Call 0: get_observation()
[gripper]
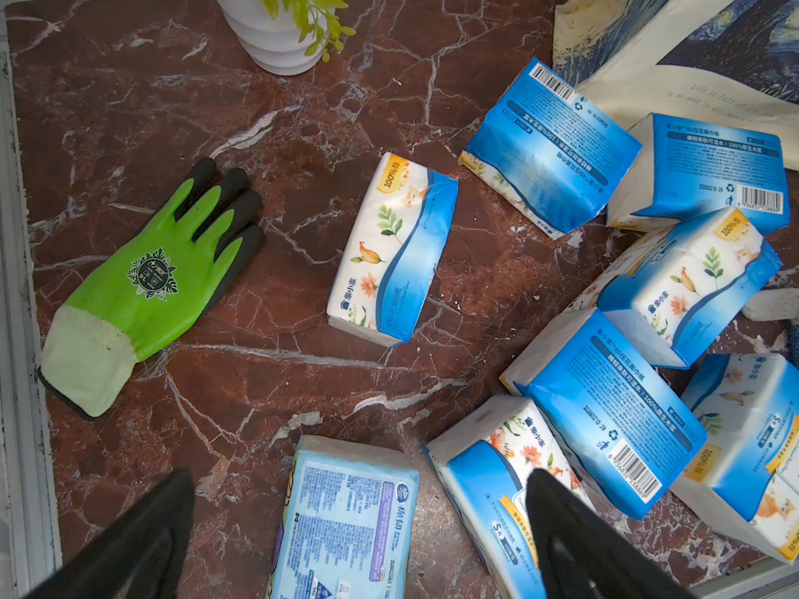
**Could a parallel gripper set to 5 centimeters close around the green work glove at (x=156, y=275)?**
No

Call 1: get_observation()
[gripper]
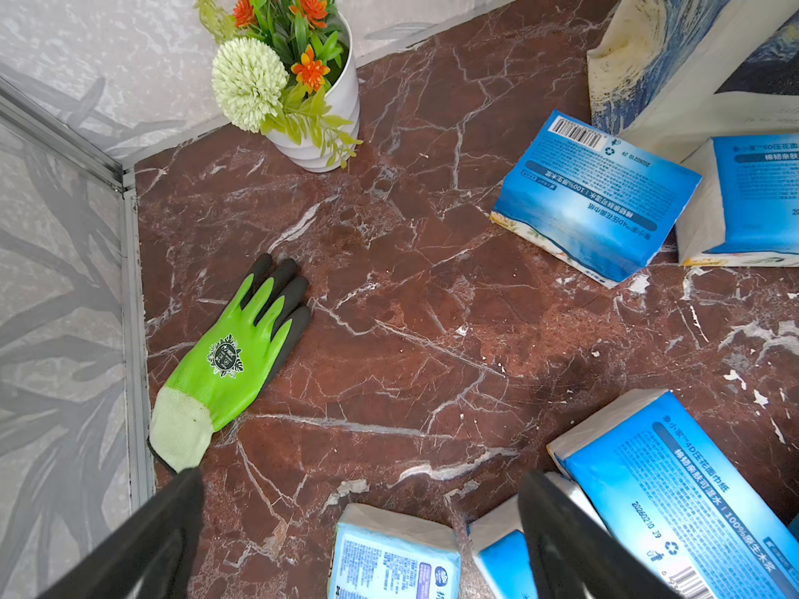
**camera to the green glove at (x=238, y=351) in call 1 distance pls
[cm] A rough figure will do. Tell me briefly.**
37 centimeters, roughly.

